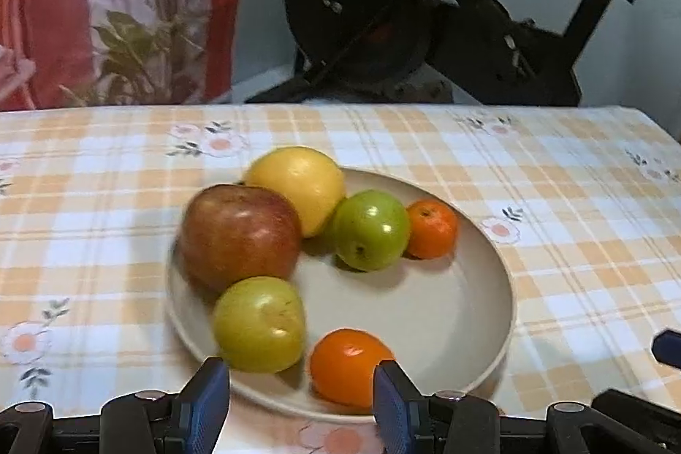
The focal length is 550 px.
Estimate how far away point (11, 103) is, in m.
0.648
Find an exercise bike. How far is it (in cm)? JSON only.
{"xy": [367, 15], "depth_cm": 133.2}
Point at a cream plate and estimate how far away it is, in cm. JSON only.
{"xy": [445, 316], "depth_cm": 31.0}
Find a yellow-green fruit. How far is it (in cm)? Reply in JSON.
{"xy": [302, 174], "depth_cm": 32.2}
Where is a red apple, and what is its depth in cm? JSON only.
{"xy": [237, 233], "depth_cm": 27.1}
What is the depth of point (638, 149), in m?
0.507
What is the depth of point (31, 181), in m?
0.387
